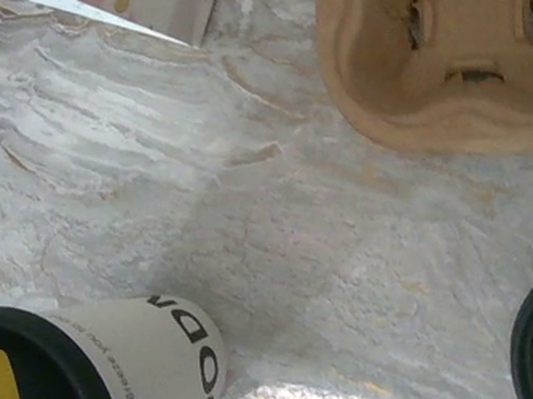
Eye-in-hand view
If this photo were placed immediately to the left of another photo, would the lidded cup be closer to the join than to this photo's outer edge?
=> no
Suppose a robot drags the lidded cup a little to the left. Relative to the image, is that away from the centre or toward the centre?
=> away from the centre
